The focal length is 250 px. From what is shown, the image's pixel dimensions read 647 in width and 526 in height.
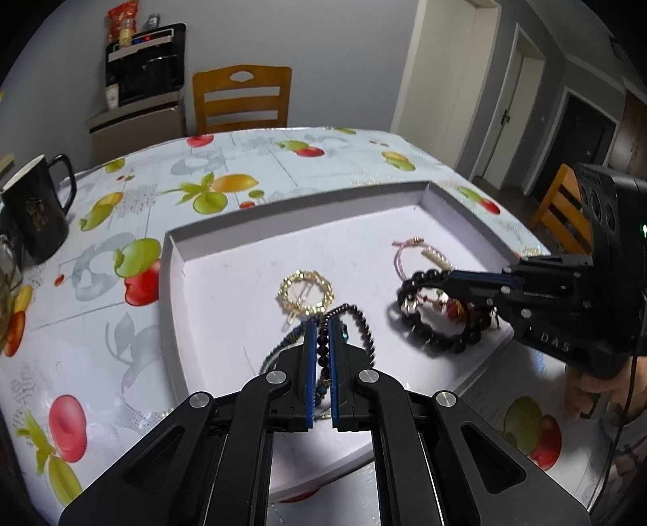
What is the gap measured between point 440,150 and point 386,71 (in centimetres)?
107.5

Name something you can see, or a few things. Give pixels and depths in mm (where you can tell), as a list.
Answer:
- black mug [37, 211]
- large black bead bracelet [437, 344]
- wooden chair [243, 99]: 818 mm
- gold ring brooch [305, 291]
- shallow white tray [283, 211]: 210 mm

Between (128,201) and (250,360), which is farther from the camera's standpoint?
(128,201)

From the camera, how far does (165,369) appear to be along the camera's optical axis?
13.0 centimetres

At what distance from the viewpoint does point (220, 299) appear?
6.77 inches

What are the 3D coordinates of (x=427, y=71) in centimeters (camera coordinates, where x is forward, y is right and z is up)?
(123.9, 73.1, 139.4)

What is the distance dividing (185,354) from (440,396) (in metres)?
0.134

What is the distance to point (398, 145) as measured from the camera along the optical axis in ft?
1.633

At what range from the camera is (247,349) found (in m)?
0.149

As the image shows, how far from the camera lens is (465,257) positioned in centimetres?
24.2

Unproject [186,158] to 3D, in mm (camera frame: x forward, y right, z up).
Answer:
(336, -225, 180)

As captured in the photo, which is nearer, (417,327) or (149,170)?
(417,327)

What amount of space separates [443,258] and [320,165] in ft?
0.740

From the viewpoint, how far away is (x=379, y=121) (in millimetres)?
1394

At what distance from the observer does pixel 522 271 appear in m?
0.142

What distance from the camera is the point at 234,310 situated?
16.7 cm

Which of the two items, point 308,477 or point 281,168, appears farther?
point 281,168

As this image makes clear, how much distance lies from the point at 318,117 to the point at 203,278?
53.55 inches
